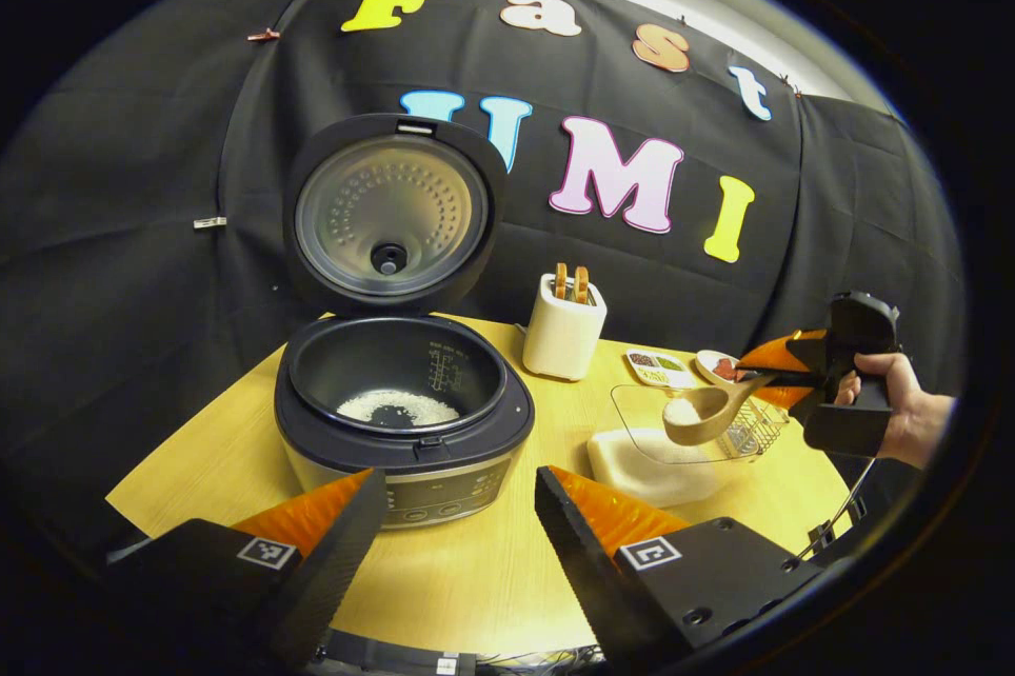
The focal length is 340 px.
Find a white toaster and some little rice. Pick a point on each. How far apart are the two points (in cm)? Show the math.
White toaster: at (564, 327), depth ≈ 55.9 cm
Little rice: at (411, 403), depth ≈ 40.9 cm
Offset across the image ≈ 26.2 cm
Depth offset = 55.9 − 40.9 = 15.0 cm
Distance = √(offset across the image² + depth offset²) = √(26.2² + 15.0²) = 30.2 cm
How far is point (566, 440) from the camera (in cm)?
44.6
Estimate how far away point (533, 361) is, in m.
0.609
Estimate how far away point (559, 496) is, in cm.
10.9
